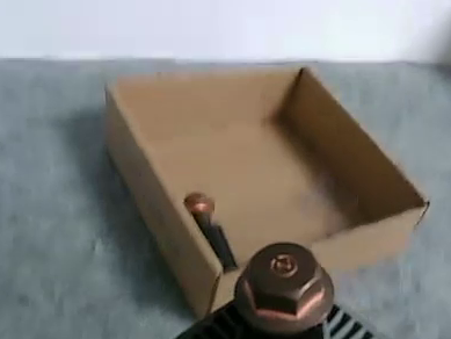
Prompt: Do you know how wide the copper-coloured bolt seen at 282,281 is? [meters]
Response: 0.019 meters

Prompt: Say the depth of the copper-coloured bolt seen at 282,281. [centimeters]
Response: 10.8 centimeters

